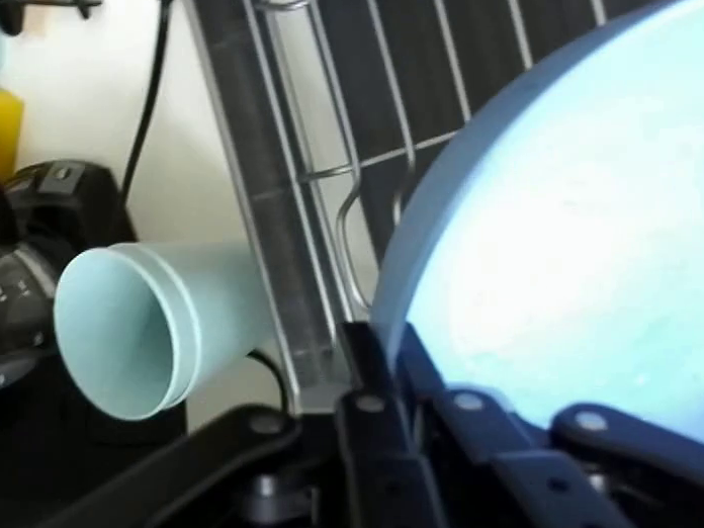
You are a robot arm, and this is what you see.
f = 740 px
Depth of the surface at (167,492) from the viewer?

0.099 metres

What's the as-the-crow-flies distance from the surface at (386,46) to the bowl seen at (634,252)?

0.203 metres

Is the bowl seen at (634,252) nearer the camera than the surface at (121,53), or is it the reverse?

the bowl seen at (634,252)

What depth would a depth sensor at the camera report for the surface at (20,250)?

0.499 metres

